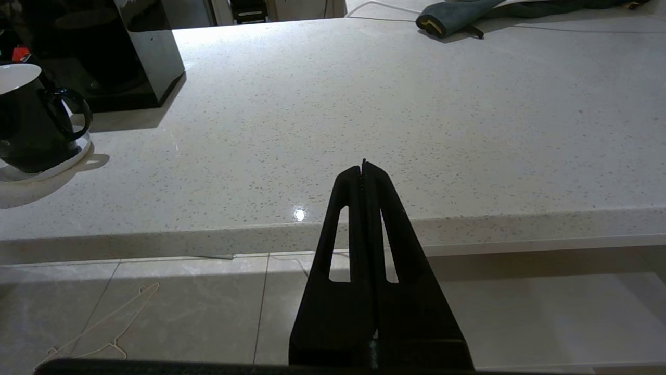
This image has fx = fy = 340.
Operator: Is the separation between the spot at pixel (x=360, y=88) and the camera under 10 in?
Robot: No.
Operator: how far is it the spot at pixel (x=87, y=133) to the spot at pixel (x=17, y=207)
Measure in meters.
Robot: 0.108 m.
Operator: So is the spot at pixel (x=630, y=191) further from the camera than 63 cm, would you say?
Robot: No.
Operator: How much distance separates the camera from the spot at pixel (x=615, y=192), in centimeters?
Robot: 28.4 cm.
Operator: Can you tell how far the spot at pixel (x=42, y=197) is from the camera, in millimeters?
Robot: 334 mm.
